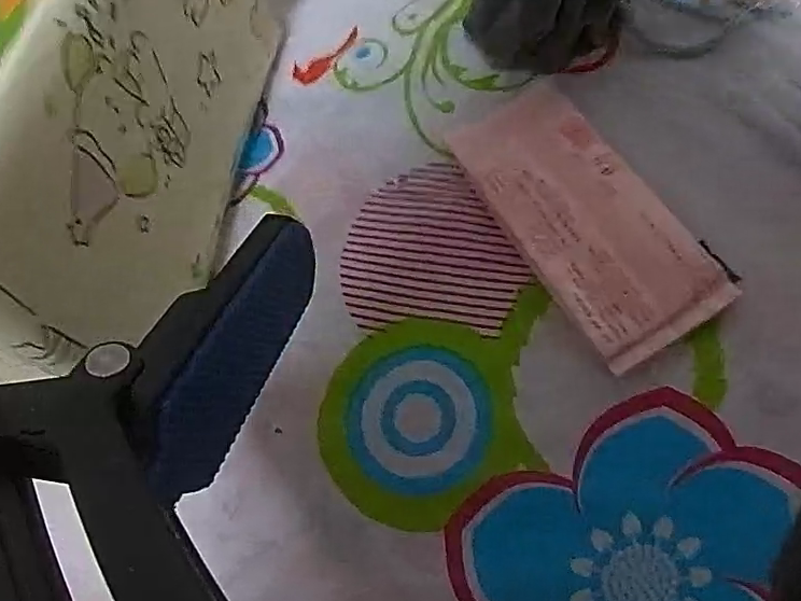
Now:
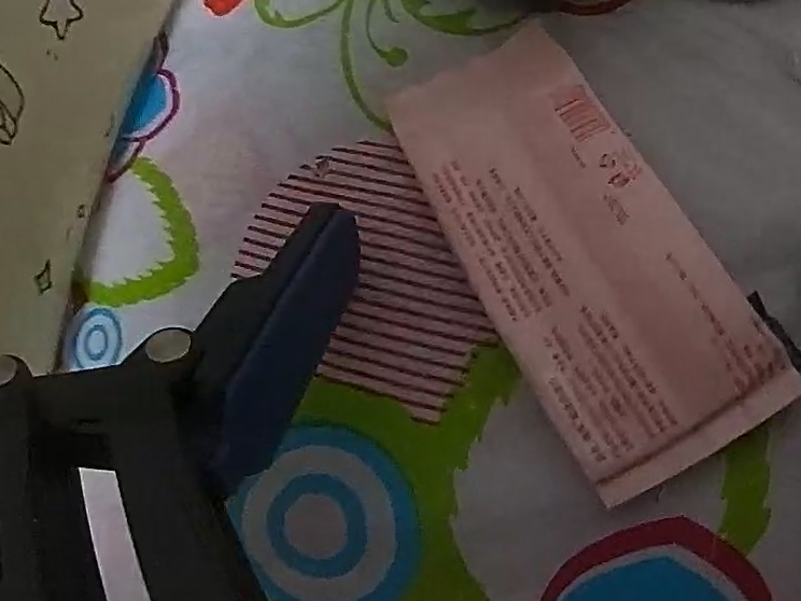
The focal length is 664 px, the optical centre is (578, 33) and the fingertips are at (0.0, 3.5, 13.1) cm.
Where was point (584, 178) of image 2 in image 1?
[584, 173]
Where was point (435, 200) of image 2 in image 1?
[485, 196]
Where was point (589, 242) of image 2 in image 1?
[590, 210]
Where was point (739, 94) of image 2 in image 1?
[684, 117]
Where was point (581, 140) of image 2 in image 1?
[581, 150]
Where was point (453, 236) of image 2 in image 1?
[500, 216]
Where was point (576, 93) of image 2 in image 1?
[575, 122]
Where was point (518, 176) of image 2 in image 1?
[541, 174]
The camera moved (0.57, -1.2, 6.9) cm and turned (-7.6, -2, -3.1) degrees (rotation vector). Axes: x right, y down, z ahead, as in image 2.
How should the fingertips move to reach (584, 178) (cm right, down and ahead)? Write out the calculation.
Match in image 1: (584, 173)
Lens distortion: small
Corrected for the turn = (584, 173) rotated by (7.6, 2, 3.1) degrees = (602, 84)
Disparity in y = 84 - 178 = -94 px
Pixels from centre = 84 - 33 = 51 px
Depth = (focal length * move down - pixels from centre * move ahead) / disparity = (664 * (-1.2) - 51 * 6.9) / (-94) = (-796.8 - 351.9) / (-94) = -1148.7 / (-94) = 12.2 cm
Right of the camera = (x - centre x) * depth / focal length = (584 - 578) * 12.2 / 664 = 0.1 cm
Down from the camera = (y - centre y) * depth / focal length = (178 - 33) * 12.2 / 664 = 2.7 cm
From the fingertips = (right, down, depth) - fingertips = (0.1, 2.7, 12.2) - (0.0, 3.5, 13.1) = (0.1, -0.8, -0.9) cm
Between the fingers? yes
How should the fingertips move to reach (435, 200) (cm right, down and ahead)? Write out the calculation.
Match in image 1: (485, 196)
Lens distortion: small
Corrected for the turn = (485, 196) rotated by (7.6, 2, 3.1) degrees = (504, 100)
Disparity in y = 100 - 200 = -100 px
Pixels from centre = 100 - 33 = 67 px
Depth = (focal length * move down - pixels from centre * move ahead) / disparity = (664 * (-1.2) - 67 * 6.9) / (-100) = (-796.8 - 462.3) / (-100) = -1259.1 / (-100) = 12.6 cm
Right of the camera ≈ -2.8 cm
Down from the camera ≈ 3.3 cm
From the fingertips = (right, down, depth) - fingertips = (-2.8, 3.3, 12.6) - (0.0, 3.5, 13.1) = (-2.8, -0.2, -0.5) cm
Between the fingers? maybe
